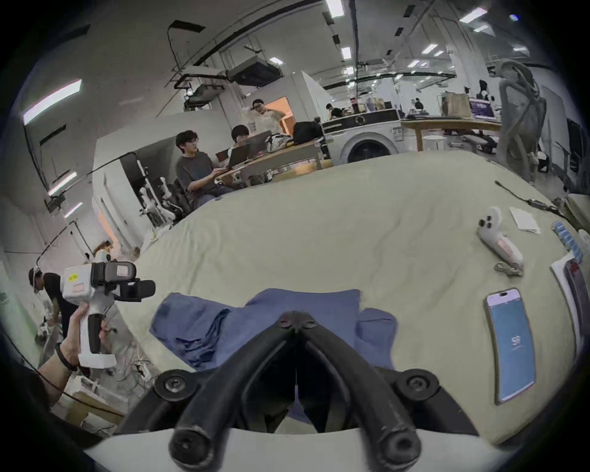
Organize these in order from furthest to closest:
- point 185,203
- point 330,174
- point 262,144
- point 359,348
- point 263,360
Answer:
point 185,203 > point 262,144 > point 330,174 > point 359,348 > point 263,360

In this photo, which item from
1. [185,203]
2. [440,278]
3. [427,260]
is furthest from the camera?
[185,203]

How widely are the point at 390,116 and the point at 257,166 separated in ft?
3.594

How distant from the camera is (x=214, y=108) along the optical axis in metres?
4.723

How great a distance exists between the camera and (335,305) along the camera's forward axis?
0.683 feet

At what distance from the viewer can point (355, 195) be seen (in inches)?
20.27

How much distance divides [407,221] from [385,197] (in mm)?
140

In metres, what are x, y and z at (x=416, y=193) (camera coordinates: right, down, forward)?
(0.341, -0.119, 0.404)

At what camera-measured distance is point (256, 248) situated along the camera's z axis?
445 mm

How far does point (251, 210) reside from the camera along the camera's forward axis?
2.406 ft

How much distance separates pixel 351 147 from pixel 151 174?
616.8 cm

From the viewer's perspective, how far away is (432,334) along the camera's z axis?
0.471ft

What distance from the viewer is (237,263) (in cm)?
41.5

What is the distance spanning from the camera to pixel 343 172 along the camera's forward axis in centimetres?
79.8

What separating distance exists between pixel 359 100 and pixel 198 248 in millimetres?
1603

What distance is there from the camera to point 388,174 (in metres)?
0.594

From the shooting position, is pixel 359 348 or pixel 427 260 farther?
pixel 427 260

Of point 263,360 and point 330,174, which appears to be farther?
point 330,174

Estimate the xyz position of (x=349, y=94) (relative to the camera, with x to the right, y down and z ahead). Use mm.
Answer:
(2297, -5929, 5523)

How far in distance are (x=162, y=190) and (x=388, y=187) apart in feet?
11.551

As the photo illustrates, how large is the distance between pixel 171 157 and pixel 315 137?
5.255 meters

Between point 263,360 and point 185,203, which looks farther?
point 185,203

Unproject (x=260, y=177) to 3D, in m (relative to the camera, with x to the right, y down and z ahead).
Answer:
(-0.389, -0.656, 1.856)
